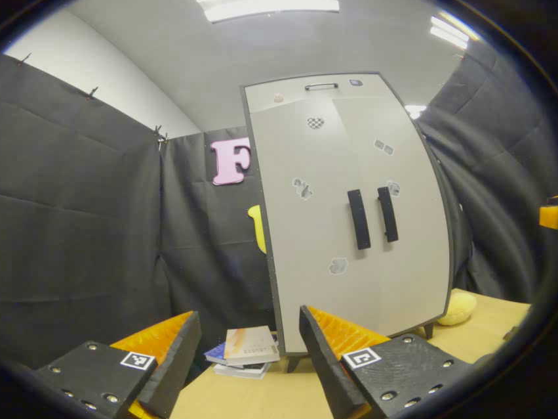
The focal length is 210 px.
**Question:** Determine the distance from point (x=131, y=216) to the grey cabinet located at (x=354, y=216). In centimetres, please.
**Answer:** 100.6

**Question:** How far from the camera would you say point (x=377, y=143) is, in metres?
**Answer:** 0.545

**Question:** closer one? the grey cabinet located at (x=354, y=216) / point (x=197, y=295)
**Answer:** grey cabinet located at (x=354, y=216)

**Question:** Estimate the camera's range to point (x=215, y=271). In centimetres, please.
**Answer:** 103.2

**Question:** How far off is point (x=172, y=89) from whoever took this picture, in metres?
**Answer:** 2.147

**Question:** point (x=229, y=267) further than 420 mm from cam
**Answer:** Yes.

